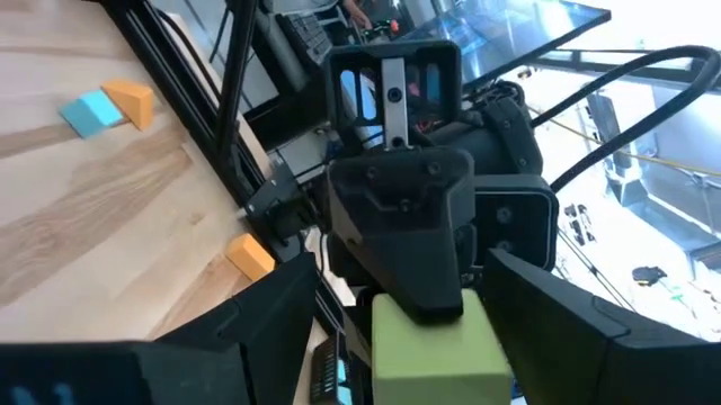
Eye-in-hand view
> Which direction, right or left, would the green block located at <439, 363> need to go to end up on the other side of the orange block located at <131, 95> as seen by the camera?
left
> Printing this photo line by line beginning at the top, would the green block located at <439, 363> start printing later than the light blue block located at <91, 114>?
yes
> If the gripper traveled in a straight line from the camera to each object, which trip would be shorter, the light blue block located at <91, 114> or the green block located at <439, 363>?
the green block
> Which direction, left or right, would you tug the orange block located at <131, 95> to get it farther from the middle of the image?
left
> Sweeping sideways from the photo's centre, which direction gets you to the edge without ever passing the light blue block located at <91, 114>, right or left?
right
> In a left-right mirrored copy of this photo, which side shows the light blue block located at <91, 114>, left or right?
right
